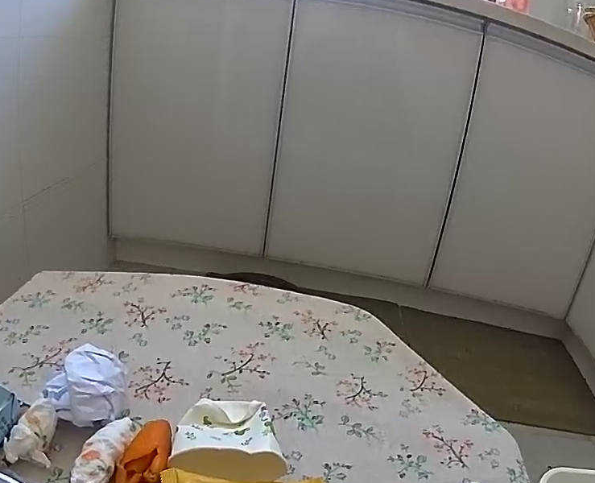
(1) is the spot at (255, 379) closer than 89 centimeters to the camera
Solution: Yes
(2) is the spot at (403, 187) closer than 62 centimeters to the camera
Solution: No
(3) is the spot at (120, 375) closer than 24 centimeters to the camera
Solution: No
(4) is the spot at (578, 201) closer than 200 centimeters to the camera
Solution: Yes
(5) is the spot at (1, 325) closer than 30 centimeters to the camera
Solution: No
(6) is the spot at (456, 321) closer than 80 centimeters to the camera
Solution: No
